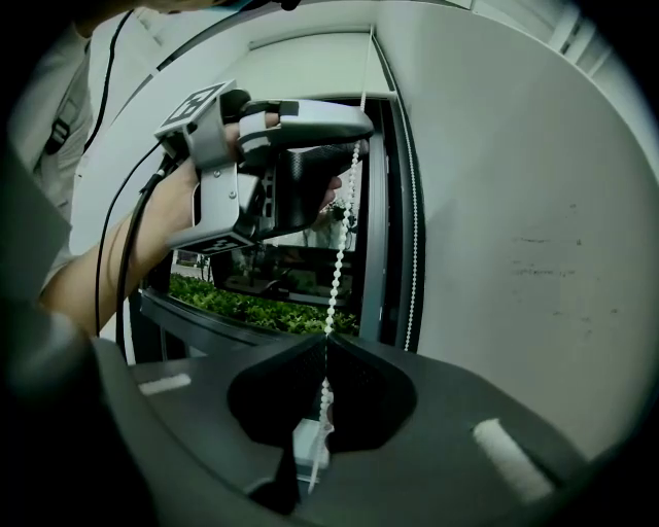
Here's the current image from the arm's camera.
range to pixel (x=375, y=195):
0.254 m.
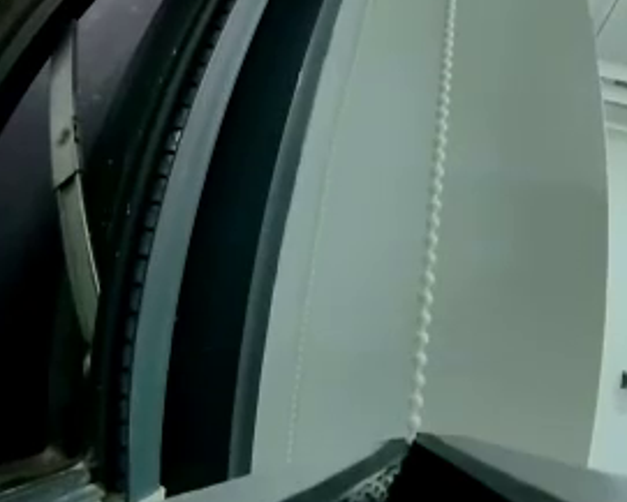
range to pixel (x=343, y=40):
0.260 m.
